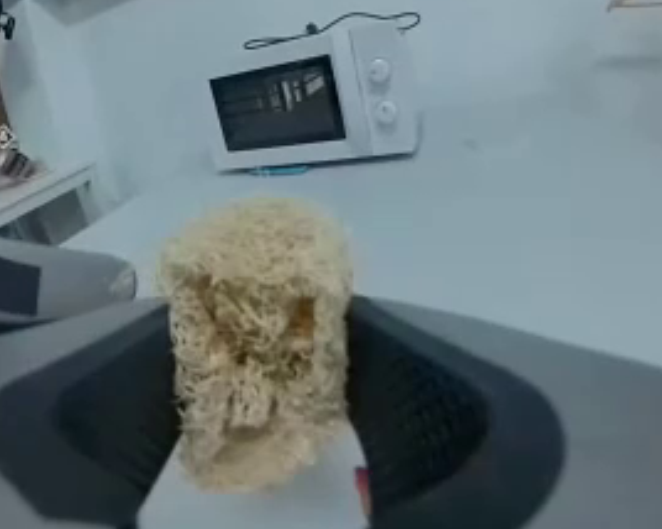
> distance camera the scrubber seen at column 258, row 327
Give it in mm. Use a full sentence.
Looking through the camera, the scrubber seen at column 258, row 327 is about 109 mm away.
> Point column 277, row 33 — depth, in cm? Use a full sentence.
The depth of point column 277, row 33 is 101 cm.
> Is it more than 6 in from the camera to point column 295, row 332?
no
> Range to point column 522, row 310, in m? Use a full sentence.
In camera coordinates, point column 522, row 310 has a depth of 0.33 m.
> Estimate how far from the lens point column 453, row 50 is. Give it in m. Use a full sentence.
Seen from the camera, point column 453, row 50 lies at a depth of 0.95 m.
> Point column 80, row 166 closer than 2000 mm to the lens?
yes
